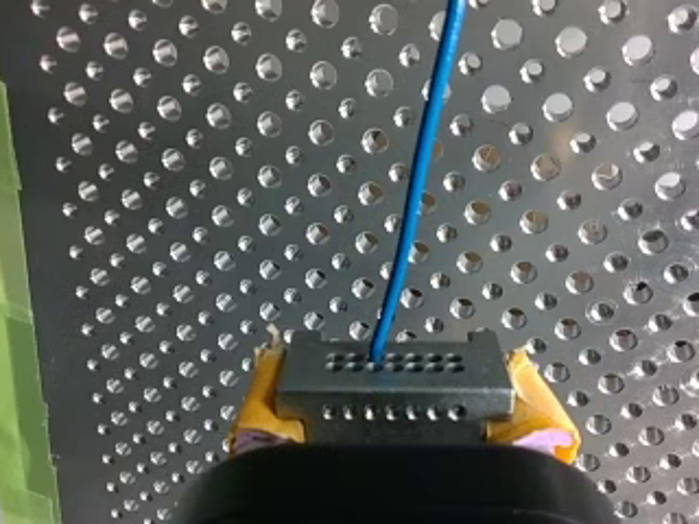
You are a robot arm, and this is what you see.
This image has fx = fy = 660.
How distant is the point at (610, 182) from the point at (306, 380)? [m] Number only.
0.15
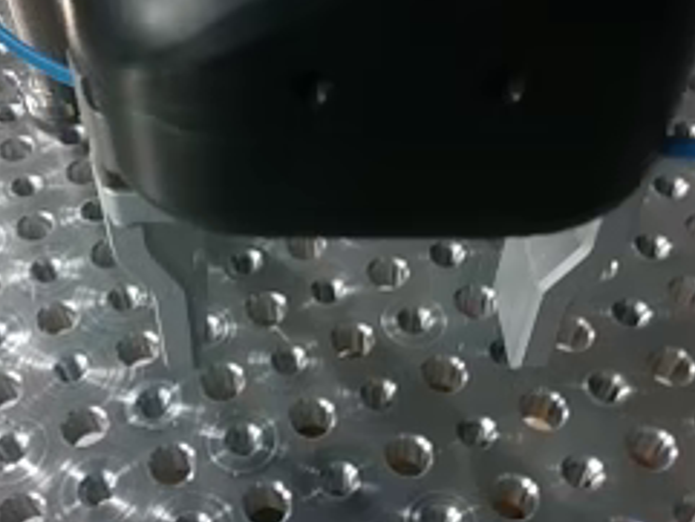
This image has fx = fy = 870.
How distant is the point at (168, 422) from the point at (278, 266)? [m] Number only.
0.04
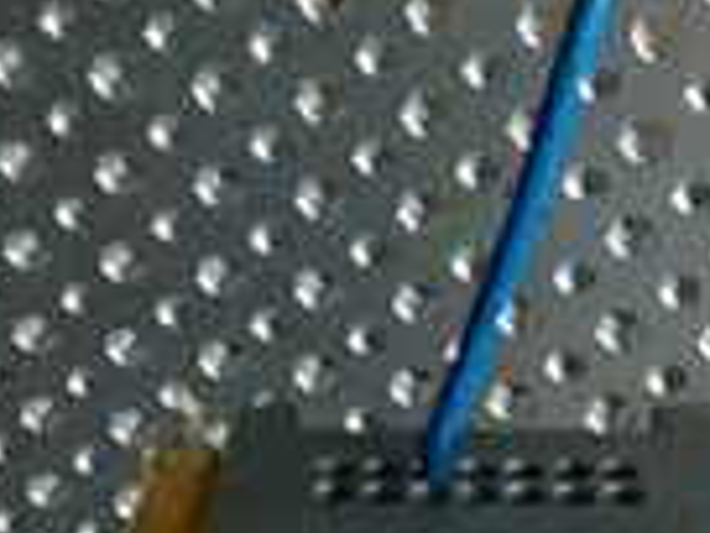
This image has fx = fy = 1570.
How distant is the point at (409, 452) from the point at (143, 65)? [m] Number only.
0.19
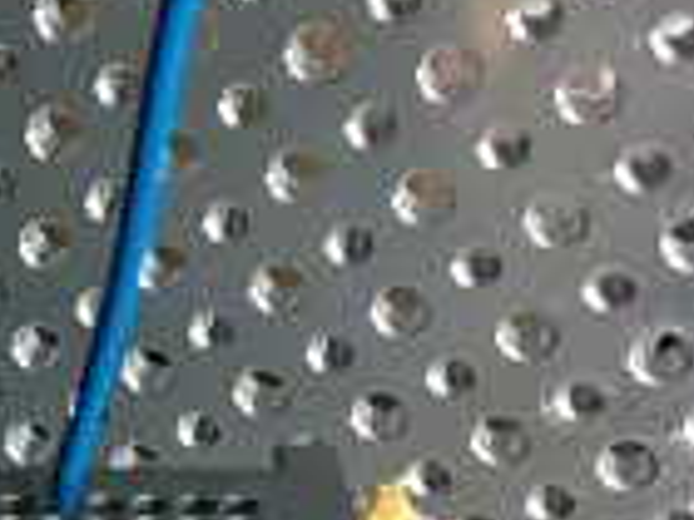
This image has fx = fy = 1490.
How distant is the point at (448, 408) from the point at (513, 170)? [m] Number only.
0.04
